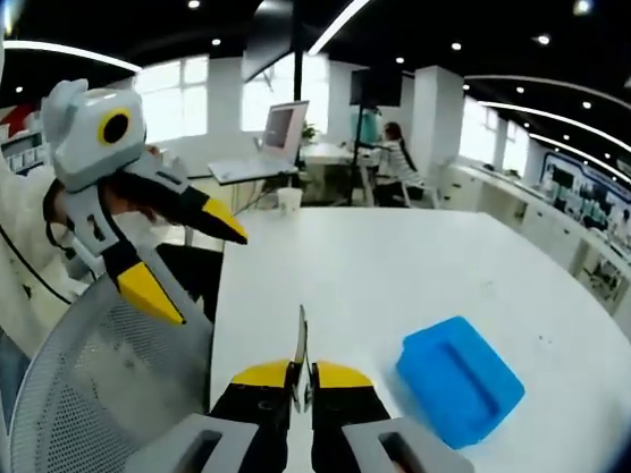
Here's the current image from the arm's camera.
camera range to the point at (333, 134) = 4.2 m
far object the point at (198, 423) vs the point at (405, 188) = the point at (405, 188)
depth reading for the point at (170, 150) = 3.7 m
